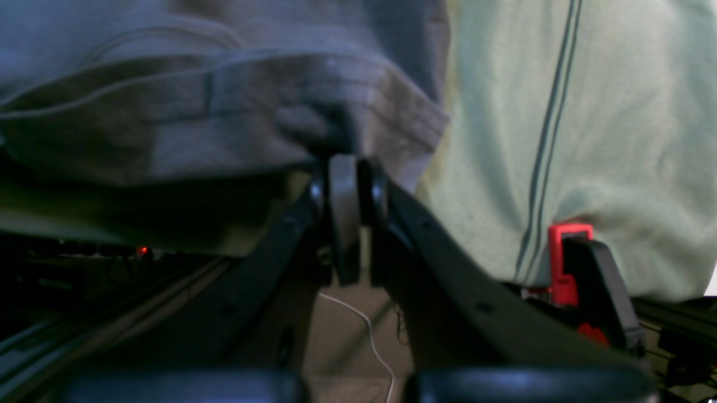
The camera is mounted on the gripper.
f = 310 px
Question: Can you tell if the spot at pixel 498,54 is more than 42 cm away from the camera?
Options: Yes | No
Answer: No

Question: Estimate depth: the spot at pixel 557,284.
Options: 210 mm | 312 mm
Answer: 210 mm

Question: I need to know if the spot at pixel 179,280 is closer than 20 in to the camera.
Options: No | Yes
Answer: Yes

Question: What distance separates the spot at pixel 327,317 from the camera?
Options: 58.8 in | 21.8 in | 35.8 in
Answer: 35.8 in

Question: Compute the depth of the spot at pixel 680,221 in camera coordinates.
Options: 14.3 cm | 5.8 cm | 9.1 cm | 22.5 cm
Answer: 22.5 cm

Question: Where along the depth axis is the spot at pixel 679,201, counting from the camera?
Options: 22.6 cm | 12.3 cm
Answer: 22.6 cm

